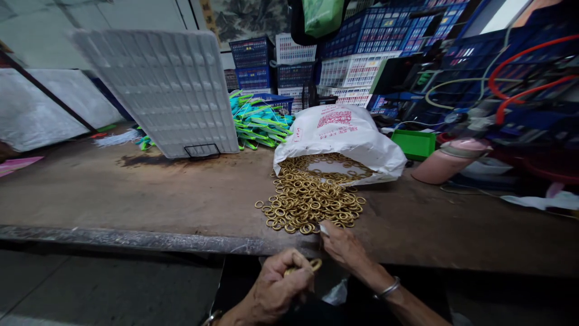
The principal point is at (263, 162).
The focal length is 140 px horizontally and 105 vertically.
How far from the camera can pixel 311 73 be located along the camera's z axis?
223.5cm

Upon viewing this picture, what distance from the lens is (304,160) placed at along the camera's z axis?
61.3 centimetres

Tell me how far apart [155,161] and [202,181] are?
38.1 cm

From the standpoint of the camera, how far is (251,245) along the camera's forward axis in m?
0.335

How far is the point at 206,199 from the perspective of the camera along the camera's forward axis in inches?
18.87

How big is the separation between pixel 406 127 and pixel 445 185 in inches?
21.85

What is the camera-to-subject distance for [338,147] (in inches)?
16.24

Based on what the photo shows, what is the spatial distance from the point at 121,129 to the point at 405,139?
2.189m

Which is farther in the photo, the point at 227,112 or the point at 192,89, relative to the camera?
the point at 227,112

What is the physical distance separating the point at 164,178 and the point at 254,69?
2.778 m

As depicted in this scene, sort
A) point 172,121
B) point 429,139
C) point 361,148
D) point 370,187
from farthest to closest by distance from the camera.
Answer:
point 429,139 > point 172,121 > point 370,187 > point 361,148

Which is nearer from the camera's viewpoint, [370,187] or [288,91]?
[370,187]

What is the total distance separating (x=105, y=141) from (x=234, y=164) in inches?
43.87

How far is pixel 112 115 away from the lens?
1349mm

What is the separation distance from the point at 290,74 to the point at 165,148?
2.569 meters

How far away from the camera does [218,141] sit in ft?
2.236

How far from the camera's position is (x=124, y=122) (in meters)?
1.425

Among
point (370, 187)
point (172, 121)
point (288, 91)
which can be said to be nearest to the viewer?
point (370, 187)

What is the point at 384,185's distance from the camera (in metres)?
0.472

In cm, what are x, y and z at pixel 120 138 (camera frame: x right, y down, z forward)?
(-108.9, -24.2, 106.8)

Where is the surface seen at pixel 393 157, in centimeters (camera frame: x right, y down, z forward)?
(40.9, -2.0, 44.1)

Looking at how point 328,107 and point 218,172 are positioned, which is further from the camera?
point 328,107

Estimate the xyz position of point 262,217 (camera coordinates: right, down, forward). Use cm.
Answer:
(-0.3, 20.9, 39.8)
